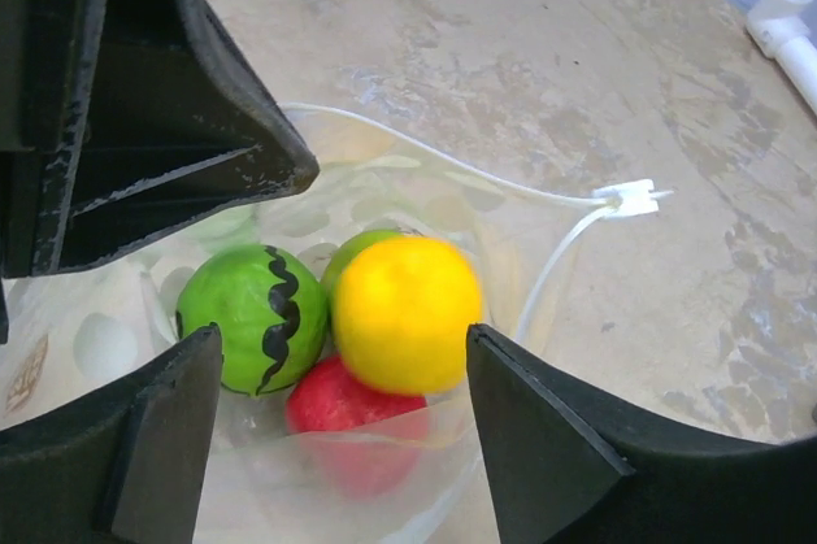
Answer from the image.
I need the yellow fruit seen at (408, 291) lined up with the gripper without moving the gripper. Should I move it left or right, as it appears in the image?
left

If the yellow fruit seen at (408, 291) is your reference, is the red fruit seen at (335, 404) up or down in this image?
down

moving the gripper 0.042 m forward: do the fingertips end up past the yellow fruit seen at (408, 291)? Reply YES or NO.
NO

